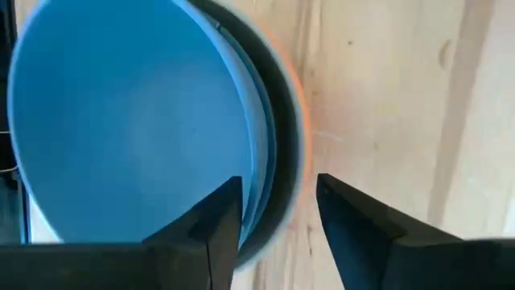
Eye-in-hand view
How far does the hand have to reach forward to get level with the light blue bowl @ [138, 122]?
a. 12.1 cm
b. 5.3 cm
c. 8.1 cm
d. 18.3 cm
c. 8.1 cm
The light blue bowl @ [138, 122] sideways from the fingers: how far?
a. 9.3 cm to the left
b. 9.3 cm to the right
a. 9.3 cm to the left
Teleop check: in the wrist view, should I jog up or down to line up with the light blue bowl @ [138, 122], and how far in centimeters?
0.7 cm up
